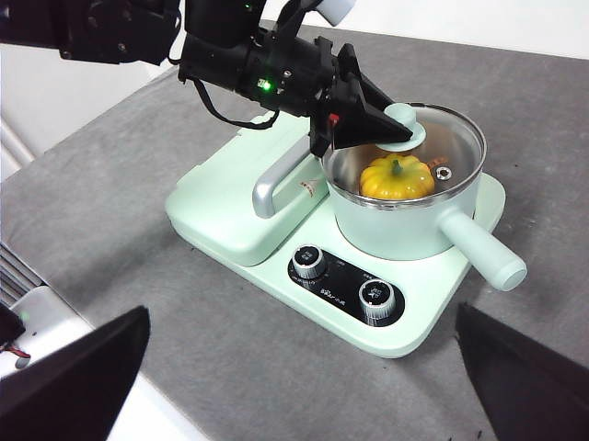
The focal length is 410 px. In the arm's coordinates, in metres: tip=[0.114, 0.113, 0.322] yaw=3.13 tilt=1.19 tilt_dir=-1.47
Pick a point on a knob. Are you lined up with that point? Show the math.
Knob: at (377, 293)
Spot straight below the gripper: below the image
Offset right in the image ~ 0.015 m
Offset up in the image ~ 0.167 m
Image right, in the arm's axes = (cos(yaw), sin(yaw)) = (cos(3.13), sin(3.13)) = (-1.000, 0.012)
Image up, in the arm's axes = (-sin(yaw), cos(yaw)) = (-0.012, -1.000)
Move = offset right * image right + offset up * image up = 0.015 * (-1.000, 0.012) + 0.167 * (-0.012, -1.000) = (-0.017, -0.167) m
New position = tip + move = (0.114, 0.113) + (-0.017, -0.167) = (0.097, -0.054) m
Length of the move = sqrt((-0.017)**2 + (-0.167)**2) = 0.168 m
Lined up (within 0.02 m)? 0.168 >= 0.02, so no
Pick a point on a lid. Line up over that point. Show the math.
Lid: at (453, 149)
Spot straight below the gripper: below the image
Offset right in the image ~ 0.114 m
Offset up in the image ~ 0.287 m
Image right, in the arm's axes = (cos(yaw), sin(yaw)) = (cos(3.13), sin(3.13)) = (-1.000, 0.012)
Image up, in the arm's axes = (-sin(yaw), cos(yaw)) = (-0.012, -1.000)
Move = offset right * image right + offset up * image up = 0.114 * (-1.000, 0.012) + 0.287 * (-0.012, -1.000) = (-0.117, -0.286) m
New position = tip + move = (0.114, 0.113) + (-0.117, -0.286) = (-0.003, -0.173) m
Length of the move = sqrt((-0.117)**2 + (-0.286)**2) = 0.309 m
Already lined up (within 0.02 m)? 0.309 >= 0.02, so no
